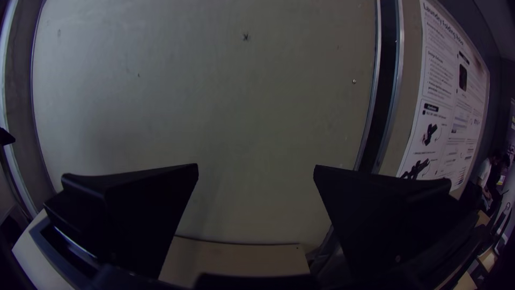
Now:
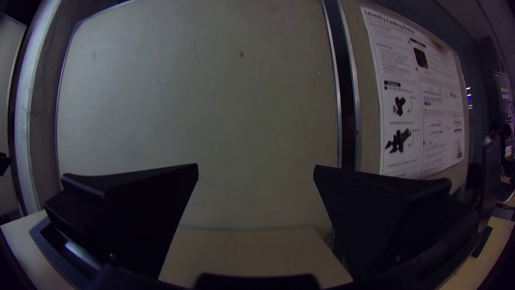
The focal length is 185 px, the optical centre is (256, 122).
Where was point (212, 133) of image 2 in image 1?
[199, 149]
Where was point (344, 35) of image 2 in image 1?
[396, 30]
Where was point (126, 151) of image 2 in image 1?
[103, 154]
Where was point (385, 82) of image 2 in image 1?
[426, 105]
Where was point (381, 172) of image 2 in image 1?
hidden
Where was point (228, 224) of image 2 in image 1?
[216, 236]
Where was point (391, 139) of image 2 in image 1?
[408, 170]
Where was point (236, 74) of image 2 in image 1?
[236, 69]
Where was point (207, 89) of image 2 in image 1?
[192, 88]
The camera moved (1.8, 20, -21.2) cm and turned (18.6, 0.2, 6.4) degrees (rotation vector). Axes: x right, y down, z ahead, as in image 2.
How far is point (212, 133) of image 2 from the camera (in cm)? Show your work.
In image 1: (199, 149)
Lens distortion: small
Without the rotation = (199, 149) rotated by (-18.6, -0.2, -6.4) degrees = (199, 223)
Shift in y = 223 - 133 = 90 px
Pixels from centre = 223 - 122 = 101 px
Depth = (focal length * move down - pixels from centre * move ahead) / shift = (185 * 20 - 101 * (-21.2)) / 90 = (3700 - (-2141.2)) / 90 = 5841.2 / 90 = 64.9 cm
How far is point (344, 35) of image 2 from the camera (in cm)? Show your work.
In image 1: (396, 30)
Lens distortion: too large to triangulate
Depth by eye ≈ 69.1 cm
